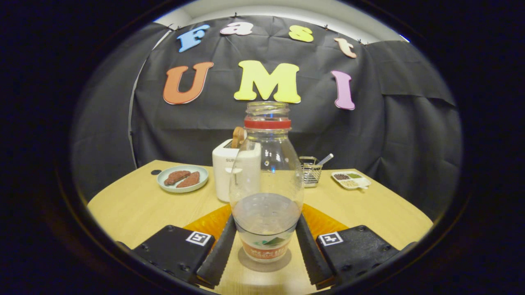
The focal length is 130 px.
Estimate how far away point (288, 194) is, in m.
0.09
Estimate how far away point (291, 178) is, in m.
0.09
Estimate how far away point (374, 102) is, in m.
0.68
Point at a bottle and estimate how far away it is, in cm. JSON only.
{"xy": [267, 184], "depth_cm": 8.5}
